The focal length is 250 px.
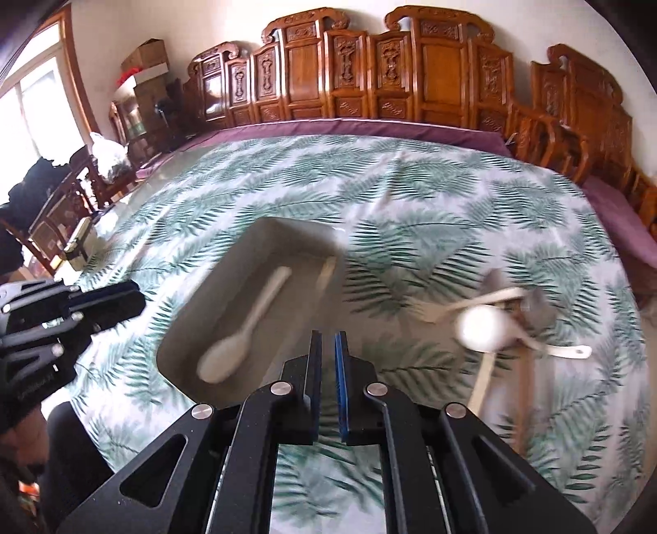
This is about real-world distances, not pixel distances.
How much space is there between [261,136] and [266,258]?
1.014 m

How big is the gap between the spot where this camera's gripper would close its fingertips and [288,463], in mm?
125

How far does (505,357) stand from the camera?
0.191m

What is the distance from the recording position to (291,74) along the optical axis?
40.89 inches

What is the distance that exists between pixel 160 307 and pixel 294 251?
203 millimetres

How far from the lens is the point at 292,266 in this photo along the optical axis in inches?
11.62

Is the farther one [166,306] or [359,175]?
[359,175]

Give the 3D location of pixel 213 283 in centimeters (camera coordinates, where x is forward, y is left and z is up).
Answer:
(24.7, 11.9, -0.7)

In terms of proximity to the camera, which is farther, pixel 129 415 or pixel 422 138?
pixel 422 138

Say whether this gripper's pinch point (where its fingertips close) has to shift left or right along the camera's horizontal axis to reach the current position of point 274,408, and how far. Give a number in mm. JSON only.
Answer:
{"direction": "left", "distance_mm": 17}

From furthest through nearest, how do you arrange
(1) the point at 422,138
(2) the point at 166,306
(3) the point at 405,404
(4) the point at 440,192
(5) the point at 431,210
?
(1) the point at 422,138 → (4) the point at 440,192 → (5) the point at 431,210 → (2) the point at 166,306 → (3) the point at 405,404

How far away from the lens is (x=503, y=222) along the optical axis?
310mm

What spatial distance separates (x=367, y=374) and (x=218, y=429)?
58 mm

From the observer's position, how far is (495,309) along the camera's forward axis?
207mm

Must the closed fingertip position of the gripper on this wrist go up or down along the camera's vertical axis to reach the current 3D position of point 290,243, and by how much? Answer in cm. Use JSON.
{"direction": "up", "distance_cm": 7.7}

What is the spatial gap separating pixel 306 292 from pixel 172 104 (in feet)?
6.254

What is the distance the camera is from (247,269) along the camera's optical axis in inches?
11.47

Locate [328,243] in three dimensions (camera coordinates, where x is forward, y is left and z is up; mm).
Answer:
(273, -2, 36)

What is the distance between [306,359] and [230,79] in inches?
70.17

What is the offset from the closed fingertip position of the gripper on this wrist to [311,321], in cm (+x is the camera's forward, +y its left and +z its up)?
(12.0, 1.7, -0.7)

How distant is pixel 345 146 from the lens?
0.530m

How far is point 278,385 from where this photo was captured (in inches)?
3.16

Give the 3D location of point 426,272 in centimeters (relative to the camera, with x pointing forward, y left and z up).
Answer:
(27.1, -11.2, 0.5)

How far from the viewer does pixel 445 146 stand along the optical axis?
0.497 m

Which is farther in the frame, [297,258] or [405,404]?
[297,258]

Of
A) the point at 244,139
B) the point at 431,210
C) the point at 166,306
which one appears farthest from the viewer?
the point at 244,139

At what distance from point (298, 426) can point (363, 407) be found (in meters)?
0.022
